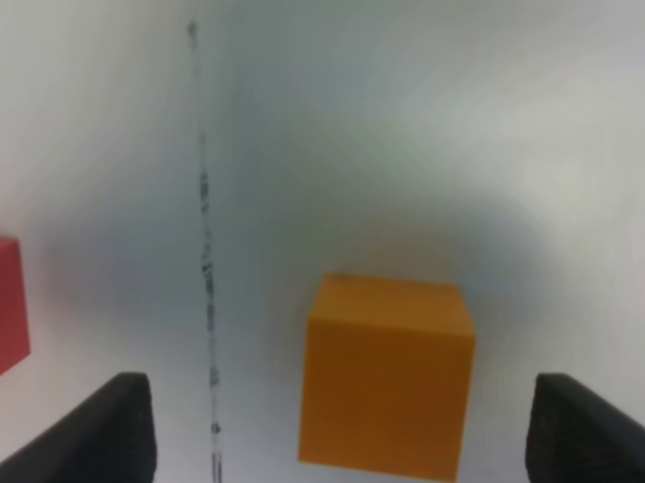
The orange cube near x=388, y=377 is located 2 cm from the end effector's fingertips.
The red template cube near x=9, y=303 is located 12 cm from the end effector's fingertips.
